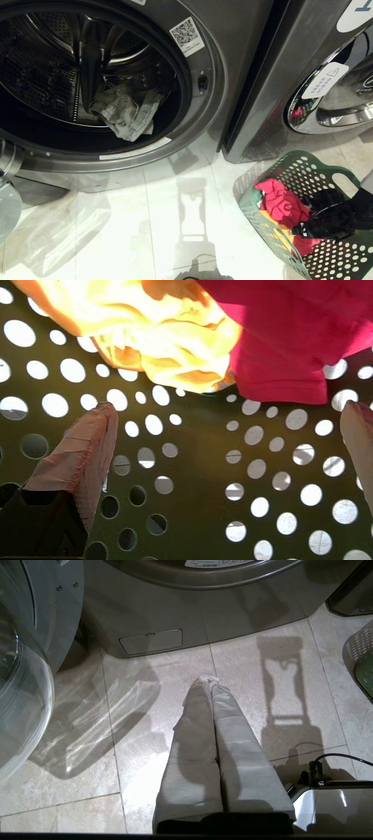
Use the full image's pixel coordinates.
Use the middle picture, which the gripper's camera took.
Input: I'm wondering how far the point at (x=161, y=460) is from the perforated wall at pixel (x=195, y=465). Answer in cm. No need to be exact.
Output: 3 centimetres
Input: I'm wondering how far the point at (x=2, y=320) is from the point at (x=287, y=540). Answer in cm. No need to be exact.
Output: 22 centimetres
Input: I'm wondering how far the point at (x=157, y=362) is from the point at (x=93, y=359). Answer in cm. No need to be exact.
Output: 5 centimetres
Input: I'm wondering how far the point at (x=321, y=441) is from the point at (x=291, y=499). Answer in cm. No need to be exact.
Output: 4 centimetres
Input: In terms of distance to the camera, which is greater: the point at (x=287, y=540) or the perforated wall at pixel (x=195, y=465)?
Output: the perforated wall at pixel (x=195, y=465)
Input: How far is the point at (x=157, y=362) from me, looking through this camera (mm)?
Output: 225 millimetres
